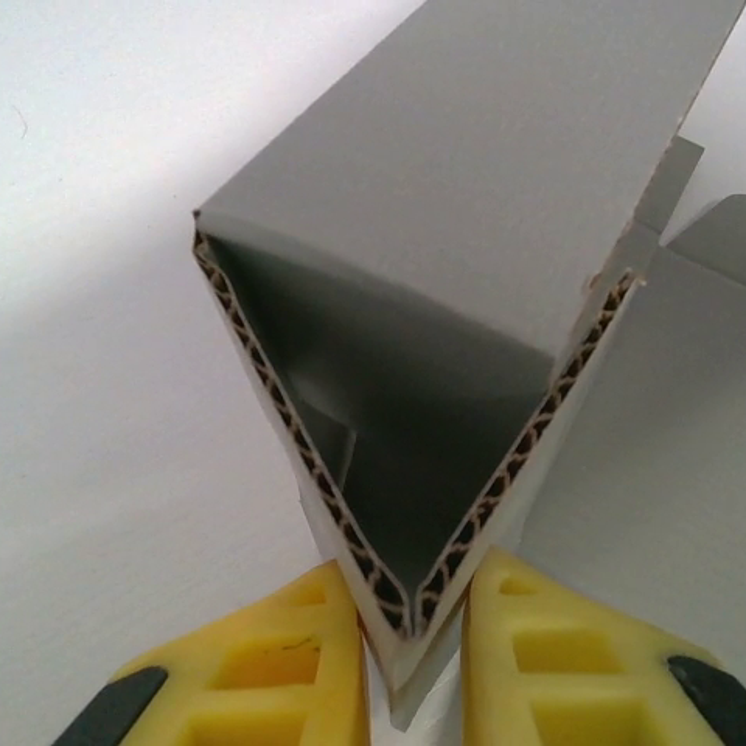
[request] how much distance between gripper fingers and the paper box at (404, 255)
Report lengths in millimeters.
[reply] 52 millimeters
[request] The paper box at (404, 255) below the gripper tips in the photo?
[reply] no
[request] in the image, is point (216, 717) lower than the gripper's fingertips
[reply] yes
